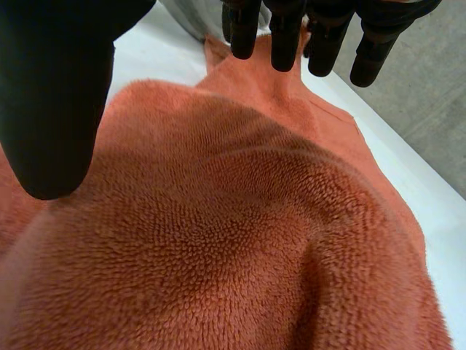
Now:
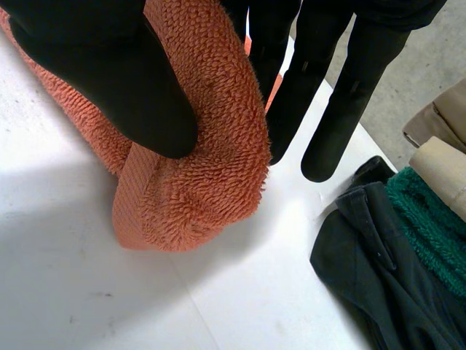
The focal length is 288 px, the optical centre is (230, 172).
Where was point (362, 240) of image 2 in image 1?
out of view
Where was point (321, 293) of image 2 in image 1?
out of view
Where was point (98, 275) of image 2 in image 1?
out of view
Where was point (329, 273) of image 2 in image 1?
out of view
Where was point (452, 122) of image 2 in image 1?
out of view
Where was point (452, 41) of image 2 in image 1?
out of view
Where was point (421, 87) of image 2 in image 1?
out of view
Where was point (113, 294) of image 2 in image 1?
out of view
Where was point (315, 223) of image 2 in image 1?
out of view
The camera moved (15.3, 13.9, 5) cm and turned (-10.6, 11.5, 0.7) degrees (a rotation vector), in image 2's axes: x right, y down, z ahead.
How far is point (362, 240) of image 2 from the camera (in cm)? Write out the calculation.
Match in image 1: out of view, so can't triangulate
Depth ≈ 19.9 cm
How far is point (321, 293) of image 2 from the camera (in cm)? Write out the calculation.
Match in image 1: out of view, so can't triangulate
Depth ≈ 19.2 cm
